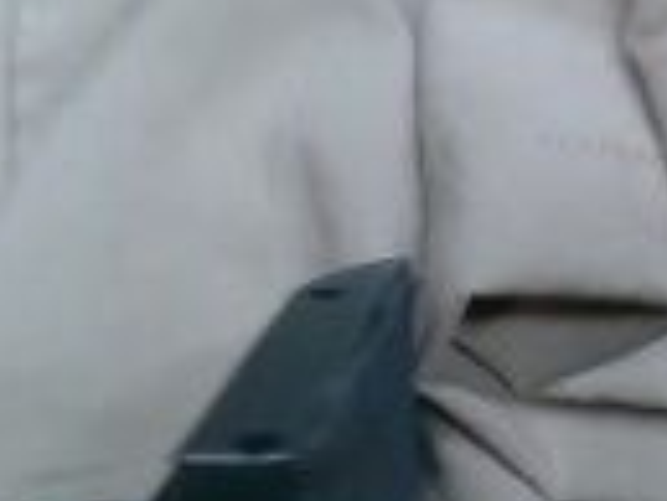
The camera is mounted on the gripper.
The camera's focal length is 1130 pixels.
Comparing how far the surface at column 338, row 296 and the surface at column 405, row 23 are from the camera, the nearer is the surface at column 338, row 296.
Depth comparison of the surface at column 152, row 95 and the surface at column 493, row 333: the farther is the surface at column 152, row 95.
The scene depth at the surface at column 488, row 188 is 10.8 cm.
The estimated depth of the surface at column 333, row 229 from the camera is 11.4 cm.
